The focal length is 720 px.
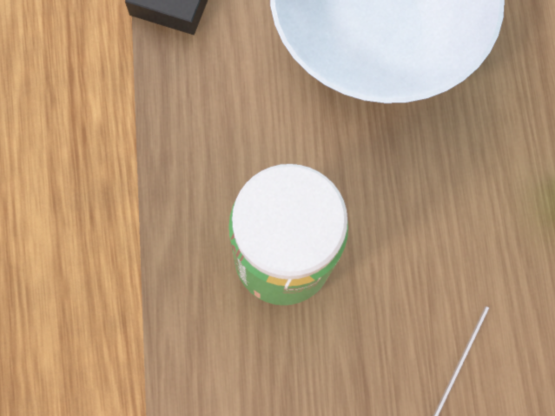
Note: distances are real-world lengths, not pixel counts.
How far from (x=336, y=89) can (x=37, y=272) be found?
23.2cm

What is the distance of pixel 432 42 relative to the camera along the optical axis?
1.693 ft

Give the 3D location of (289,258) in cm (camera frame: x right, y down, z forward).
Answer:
(0.6, 2.6, 36.5)

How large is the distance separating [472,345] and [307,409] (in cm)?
11.4

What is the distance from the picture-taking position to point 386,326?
0.470m

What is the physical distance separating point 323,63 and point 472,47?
0.101 meters

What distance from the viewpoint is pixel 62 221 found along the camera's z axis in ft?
1.589

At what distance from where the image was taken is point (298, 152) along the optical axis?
1.635 feet

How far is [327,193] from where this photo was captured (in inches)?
14.71

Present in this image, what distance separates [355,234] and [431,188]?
2.43 inches

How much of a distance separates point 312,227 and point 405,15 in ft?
0.742

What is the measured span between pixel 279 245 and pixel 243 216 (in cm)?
2.4

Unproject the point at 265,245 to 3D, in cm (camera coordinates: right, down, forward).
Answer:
(-0.6, 1.9, 36.6)

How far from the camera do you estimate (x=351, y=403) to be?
458mm

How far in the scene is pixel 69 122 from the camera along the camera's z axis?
0.502 meters

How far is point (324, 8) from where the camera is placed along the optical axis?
521 mm

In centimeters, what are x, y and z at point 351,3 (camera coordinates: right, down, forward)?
(5.4, -14.9, 52.4)

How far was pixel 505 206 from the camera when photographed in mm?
492
